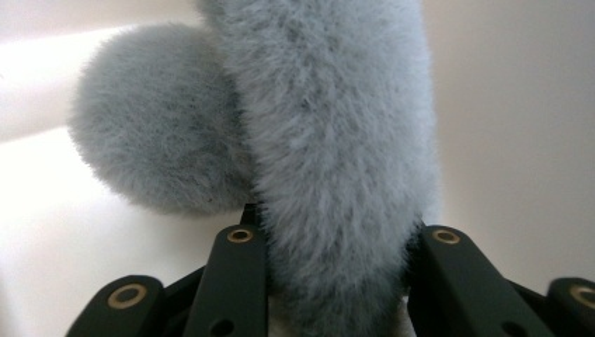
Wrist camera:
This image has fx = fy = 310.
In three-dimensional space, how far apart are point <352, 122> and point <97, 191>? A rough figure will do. 14 centimetres
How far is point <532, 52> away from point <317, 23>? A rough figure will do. 29 centimetres
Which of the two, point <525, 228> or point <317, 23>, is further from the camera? Point <525, 228>
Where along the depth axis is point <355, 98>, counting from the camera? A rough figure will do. 7 centimetres
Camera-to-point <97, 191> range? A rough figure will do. 15 centimetres
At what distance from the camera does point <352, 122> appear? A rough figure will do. 7 centimetres
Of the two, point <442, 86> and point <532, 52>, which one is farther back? Point <532, 52>
